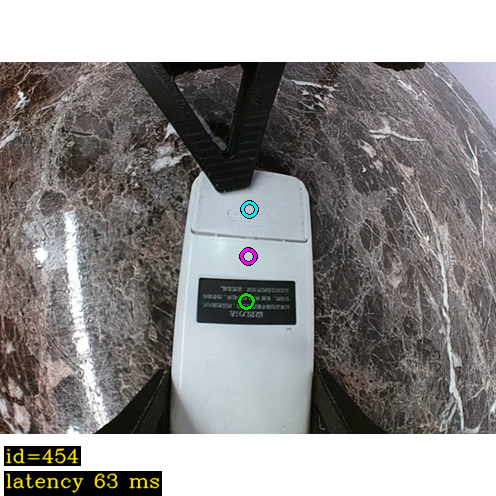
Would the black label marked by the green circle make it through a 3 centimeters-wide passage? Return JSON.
{"value": true}
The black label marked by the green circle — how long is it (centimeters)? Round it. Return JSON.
{"value_cm": 4}
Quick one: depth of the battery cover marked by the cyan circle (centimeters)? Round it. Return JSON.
{"value_cm": 11}
